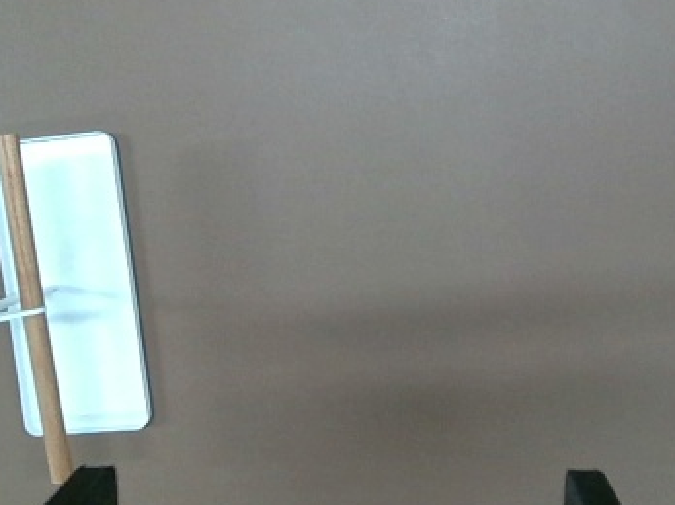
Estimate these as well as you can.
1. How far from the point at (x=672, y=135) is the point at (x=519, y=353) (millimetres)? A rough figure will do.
197
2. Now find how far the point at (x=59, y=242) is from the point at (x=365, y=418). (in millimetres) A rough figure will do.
280
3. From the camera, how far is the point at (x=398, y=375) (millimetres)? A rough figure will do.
590
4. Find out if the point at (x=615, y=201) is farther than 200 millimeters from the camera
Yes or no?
yes
